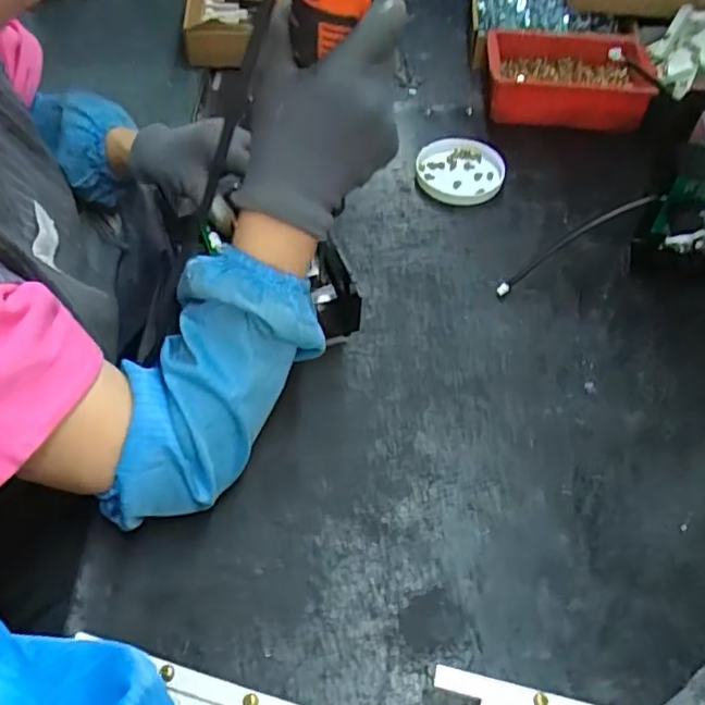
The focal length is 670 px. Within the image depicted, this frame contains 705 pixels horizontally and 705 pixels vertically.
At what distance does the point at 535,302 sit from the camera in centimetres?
67.1

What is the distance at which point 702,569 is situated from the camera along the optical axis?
0.504 metres

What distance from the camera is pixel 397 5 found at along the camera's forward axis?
16.30 inches

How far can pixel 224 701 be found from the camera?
404 mm

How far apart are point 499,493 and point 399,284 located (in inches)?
9.71

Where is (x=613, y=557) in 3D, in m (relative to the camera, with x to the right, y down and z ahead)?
(0.198, 0.156, 0.509)

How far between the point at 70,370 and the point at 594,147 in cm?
64.9

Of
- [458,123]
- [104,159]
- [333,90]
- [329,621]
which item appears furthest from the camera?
[458,123]

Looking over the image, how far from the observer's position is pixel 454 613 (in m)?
0.483

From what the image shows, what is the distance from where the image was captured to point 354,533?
52.1cm

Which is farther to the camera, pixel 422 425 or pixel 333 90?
pixel 422 425

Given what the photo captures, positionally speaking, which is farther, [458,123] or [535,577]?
[458,123]

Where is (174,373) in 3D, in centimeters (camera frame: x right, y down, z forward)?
(-11.8, 1.4, 44.6)

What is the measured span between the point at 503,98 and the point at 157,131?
0.440 m

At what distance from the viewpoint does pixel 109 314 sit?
0.607m

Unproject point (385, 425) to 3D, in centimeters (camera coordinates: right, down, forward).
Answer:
(2.9, 6.4, 58.5)

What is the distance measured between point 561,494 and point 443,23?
2.822ft

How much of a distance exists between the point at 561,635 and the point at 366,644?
13.9 centimetres

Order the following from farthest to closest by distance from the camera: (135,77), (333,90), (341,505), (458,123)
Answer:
1. (135,77)
2. (458,123)
3. (341,505)
4. (333,90)

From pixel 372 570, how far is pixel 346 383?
0.173m

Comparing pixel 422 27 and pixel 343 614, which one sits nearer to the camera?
pixel 343 614

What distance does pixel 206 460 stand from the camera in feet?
1.495

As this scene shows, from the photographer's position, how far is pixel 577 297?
26.35 inches
